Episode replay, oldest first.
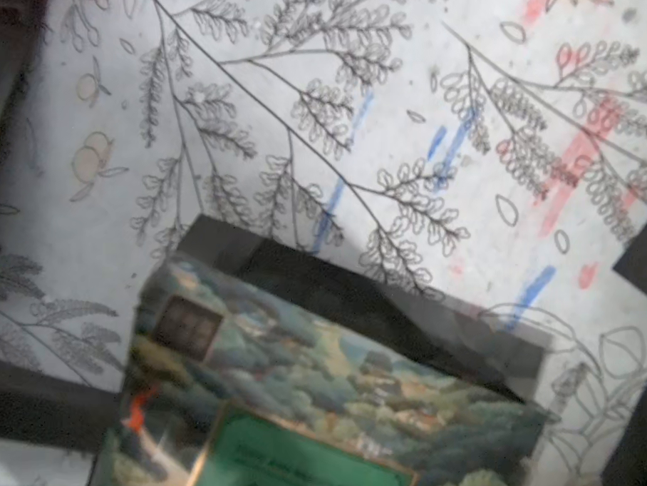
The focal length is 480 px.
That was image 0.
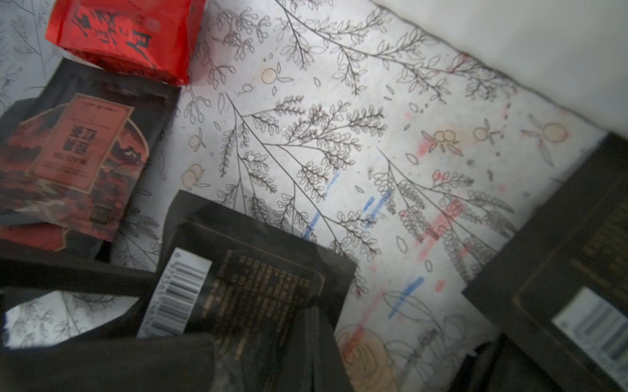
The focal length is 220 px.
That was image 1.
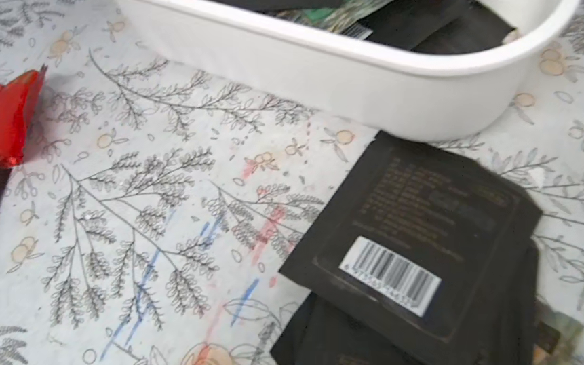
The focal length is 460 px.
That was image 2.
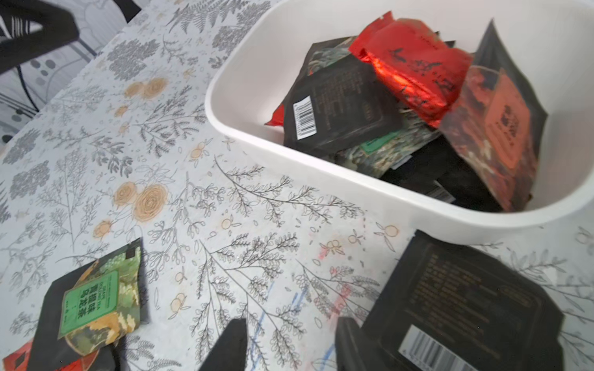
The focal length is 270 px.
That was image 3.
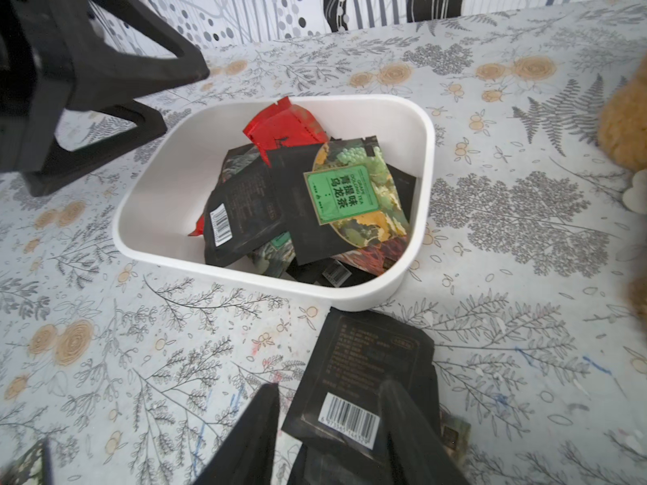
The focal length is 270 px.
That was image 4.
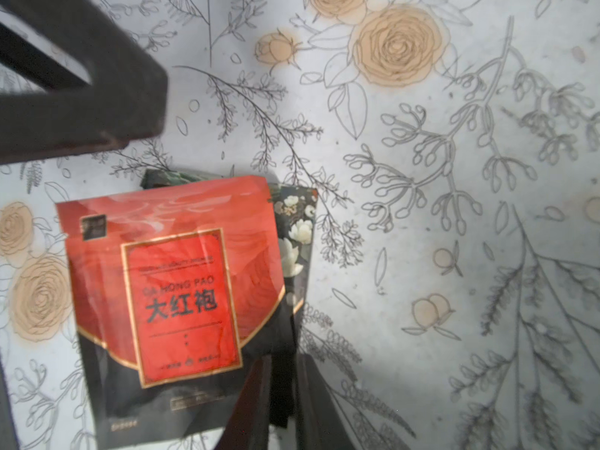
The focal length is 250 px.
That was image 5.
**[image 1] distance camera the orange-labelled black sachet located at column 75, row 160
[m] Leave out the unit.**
0.118

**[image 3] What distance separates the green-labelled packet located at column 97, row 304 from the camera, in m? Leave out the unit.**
0.212

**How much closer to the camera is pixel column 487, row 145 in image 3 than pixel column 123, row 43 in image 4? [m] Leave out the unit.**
0.408

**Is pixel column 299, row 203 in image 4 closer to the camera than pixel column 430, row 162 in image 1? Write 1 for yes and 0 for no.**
0

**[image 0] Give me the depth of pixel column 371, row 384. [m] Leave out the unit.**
0.088

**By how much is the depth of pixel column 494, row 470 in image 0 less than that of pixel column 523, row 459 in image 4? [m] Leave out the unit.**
0.064

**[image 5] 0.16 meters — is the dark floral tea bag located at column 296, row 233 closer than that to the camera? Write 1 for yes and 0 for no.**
1

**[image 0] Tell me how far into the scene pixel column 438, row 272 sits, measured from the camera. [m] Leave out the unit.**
0.102

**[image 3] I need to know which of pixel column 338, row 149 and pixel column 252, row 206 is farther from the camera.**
pixel column 252, row 206

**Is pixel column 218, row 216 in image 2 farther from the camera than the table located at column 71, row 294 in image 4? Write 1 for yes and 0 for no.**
0

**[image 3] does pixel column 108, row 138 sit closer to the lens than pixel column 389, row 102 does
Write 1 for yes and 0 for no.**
0

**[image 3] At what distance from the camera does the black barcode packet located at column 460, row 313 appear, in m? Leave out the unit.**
0.150

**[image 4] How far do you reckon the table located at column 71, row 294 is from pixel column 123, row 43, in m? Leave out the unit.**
0.515

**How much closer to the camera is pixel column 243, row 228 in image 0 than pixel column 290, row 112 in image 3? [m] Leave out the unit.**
0.100

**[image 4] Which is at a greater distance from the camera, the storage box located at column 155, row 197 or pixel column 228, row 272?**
storage box located at column 155, row 197

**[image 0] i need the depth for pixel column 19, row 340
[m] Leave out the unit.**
0.154

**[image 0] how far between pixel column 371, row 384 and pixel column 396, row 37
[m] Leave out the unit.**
0.074

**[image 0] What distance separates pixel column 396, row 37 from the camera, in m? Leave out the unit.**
0.115

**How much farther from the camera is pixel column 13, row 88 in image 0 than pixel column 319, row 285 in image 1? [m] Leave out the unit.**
0.067

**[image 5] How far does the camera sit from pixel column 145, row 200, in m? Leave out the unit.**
0.092

